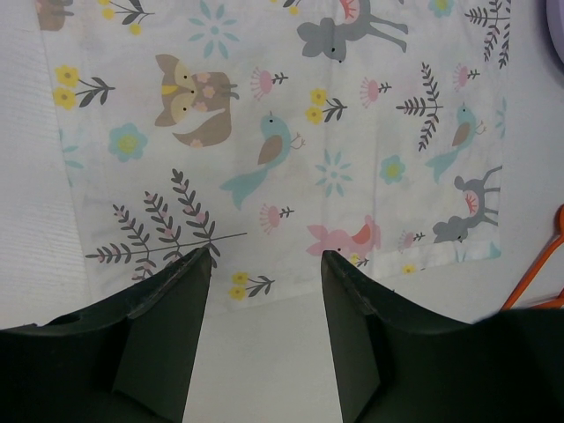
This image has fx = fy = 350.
Input: How far is the orange utensil near (534,271) from the placemat near (282,133)? Tell me briefly.
Output: Just about 34.6 cm.
Input: How far off is the orange utensil near (534,271) from whoever took this picture? Tell me briefly.
Output: 39.8 cm.
Input: Find the depth of the spot at (104,80). Answer in a sentence.
Output: The depth is 23.4 cm.
Input: Which is closer to the camera if you compare the placemat near (282,133) and the spot at (408,397)? Answer in a sentence.
Output: Pretty sure it's the spot at (408,397).
Input: Tell me the distance between the spot at (385,140) and the spot at (416,127). Answer in a sentence.
Output: My estimate is 3.6 cm.
